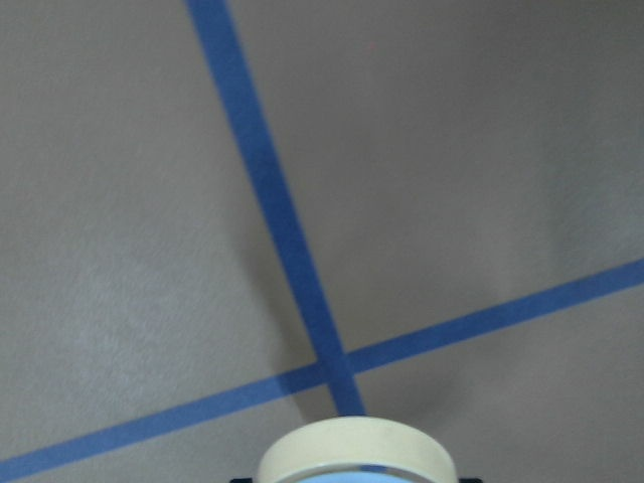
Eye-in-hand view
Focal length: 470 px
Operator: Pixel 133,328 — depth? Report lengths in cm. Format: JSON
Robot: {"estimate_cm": 16.2}
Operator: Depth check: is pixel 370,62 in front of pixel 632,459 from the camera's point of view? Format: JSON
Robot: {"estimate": true}
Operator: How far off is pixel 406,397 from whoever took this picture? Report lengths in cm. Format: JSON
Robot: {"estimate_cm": 17.9}
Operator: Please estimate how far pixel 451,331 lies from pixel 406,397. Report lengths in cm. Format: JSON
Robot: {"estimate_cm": 3.2}
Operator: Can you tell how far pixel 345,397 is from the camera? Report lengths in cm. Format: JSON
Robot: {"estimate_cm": 17.9}
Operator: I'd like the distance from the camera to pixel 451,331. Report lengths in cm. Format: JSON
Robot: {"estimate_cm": 17.1}
